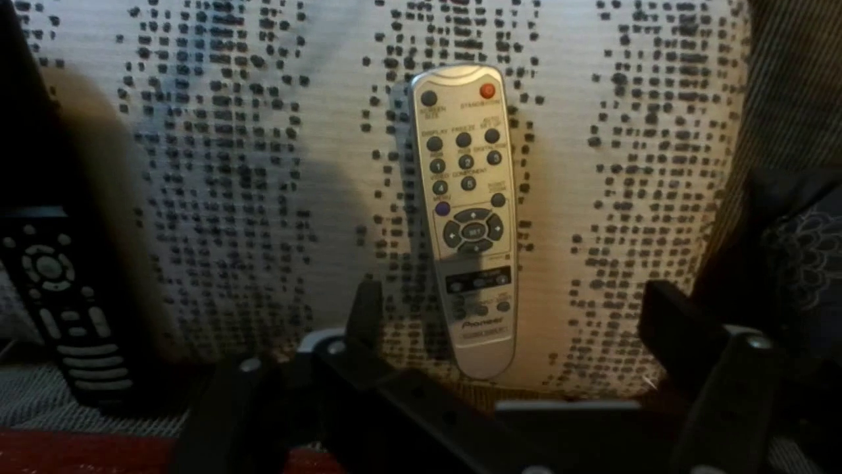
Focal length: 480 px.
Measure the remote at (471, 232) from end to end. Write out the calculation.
True size: about 17.6 cm
Edge pixels: (454, 65), (486, 378)
Size in the image = sqrt((486 - 454)^2 + (378 - 65)^2) = 315 px
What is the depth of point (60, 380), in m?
0.331
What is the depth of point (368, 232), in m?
0.258
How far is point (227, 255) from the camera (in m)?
0.265
